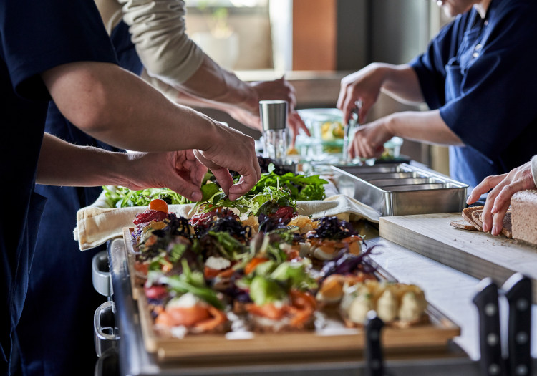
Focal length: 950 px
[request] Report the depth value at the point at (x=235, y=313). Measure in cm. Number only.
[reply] 112
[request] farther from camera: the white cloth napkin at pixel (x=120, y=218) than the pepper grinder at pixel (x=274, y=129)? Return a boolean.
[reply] false
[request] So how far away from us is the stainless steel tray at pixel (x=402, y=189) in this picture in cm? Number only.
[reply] 160
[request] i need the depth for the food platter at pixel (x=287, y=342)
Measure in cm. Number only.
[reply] 107
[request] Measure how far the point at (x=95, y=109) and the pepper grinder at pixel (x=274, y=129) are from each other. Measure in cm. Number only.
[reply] 67
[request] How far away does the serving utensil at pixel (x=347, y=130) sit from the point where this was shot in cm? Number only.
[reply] 210
